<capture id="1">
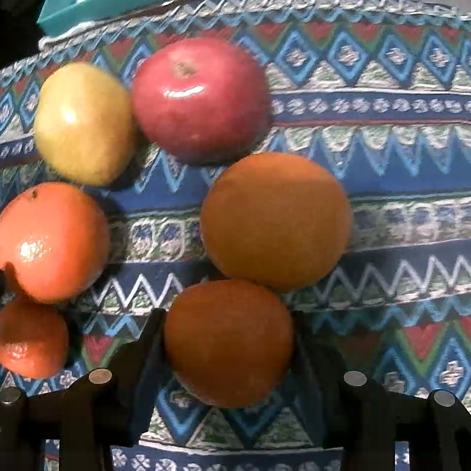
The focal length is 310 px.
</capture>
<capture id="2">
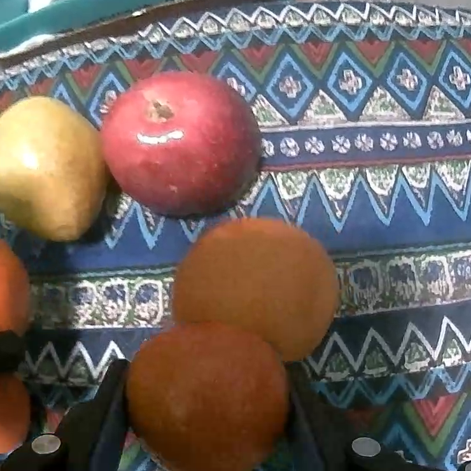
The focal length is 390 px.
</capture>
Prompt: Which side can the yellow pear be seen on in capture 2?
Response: Left.

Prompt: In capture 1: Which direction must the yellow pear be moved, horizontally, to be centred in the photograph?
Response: Right.

